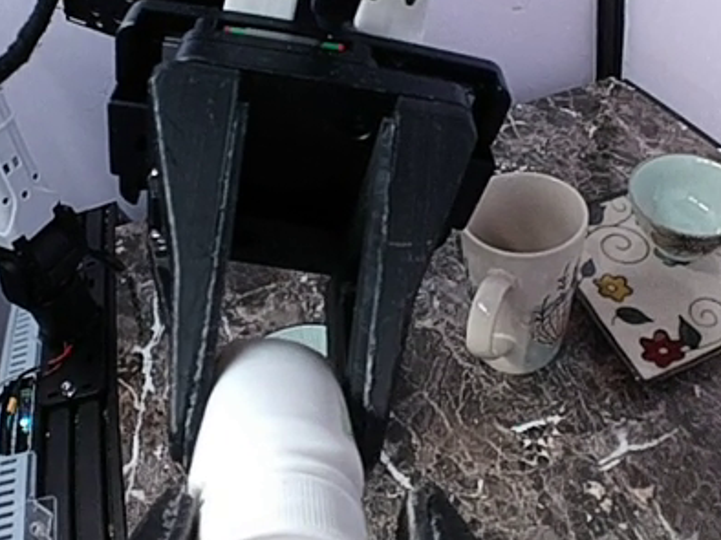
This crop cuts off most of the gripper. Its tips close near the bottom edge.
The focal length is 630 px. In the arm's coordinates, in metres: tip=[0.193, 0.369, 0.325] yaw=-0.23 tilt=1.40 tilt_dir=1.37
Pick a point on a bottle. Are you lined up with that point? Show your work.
Bottle: pixel (277, 475)
Where the gripper would land if it went straight down: (302, 516)
Error right in the image ~ 0.000 m
Error up in the image ~ -0.002 m
Image right, in the arm's axes = (cos(yaw), sin(yaw)) = (cos(-0.23), sin(-0.23)) = (0.974, -0.228)
Image up, in the arm's axes = (-sin(yaw), cos(yaw)) = (0.228, 0.974)
Move = error right * image right + error up * image up = 0.000 * (0.974, -0.228) + (-0.002) * (0.228, 0.974) = (0.000, -0.002) m
Target = tip + move = (0.193, 0.369) + (0.000, -0.002) = (0.193, 0.367) m
Length of the move = sqrt(0.000**2 + (-0.002)**2) = 0.002 m
Lined up (within 0.02 m)? 0.002 < 0.02, so yes
